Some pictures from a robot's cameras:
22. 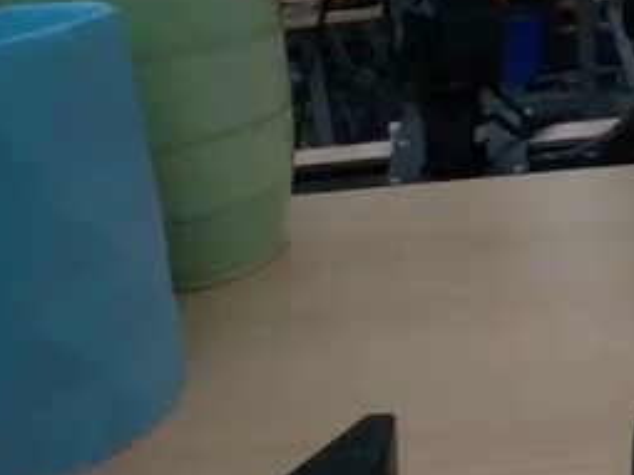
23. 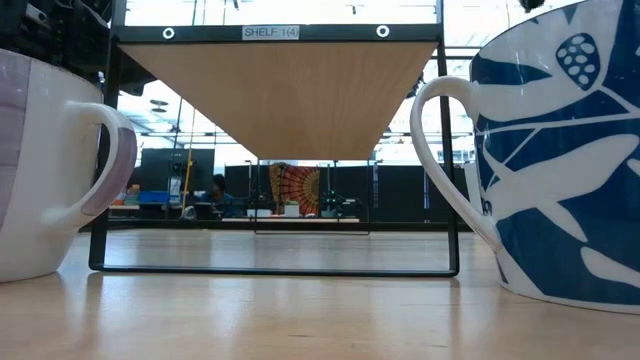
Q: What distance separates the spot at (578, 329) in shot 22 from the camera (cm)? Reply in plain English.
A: Relative to the camera, the spot at (578, 329) in shot 22 sits at a depth of 21.6 cm.
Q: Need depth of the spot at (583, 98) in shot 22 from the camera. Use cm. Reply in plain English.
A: The image puts the spot at (583, 98) in shot 22 at a depth of 295.1 cm.
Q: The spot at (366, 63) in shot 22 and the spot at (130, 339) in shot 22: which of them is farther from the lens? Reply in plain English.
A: Of the spot at (366, 63) in shot 22 and the spot at (130, 339) in shot 22, the one farther from the camera is the spot at (366, 63) in shot 22.
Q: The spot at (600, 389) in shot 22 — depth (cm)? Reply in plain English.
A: In camera coordinates, the spot at (600, 389) in shot 22 has a depth of 18.9 cm.
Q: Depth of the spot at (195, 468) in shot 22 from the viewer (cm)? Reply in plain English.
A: The spot at (195, 468) in shot 22 lies at roughly 19.3 cm from the camera.
